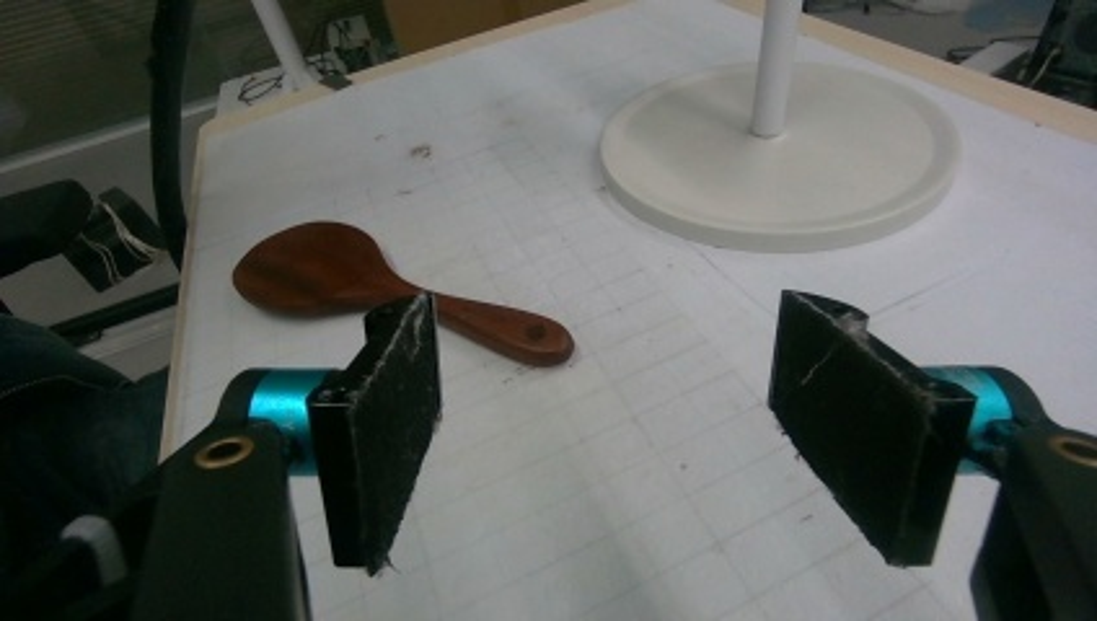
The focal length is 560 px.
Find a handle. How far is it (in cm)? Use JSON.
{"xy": [516, 332], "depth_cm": 25.8}
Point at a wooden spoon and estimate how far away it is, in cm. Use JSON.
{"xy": [314, 272], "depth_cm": 32.4}
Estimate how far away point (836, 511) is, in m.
0.192
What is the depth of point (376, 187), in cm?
39.9
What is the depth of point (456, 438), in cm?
23.8
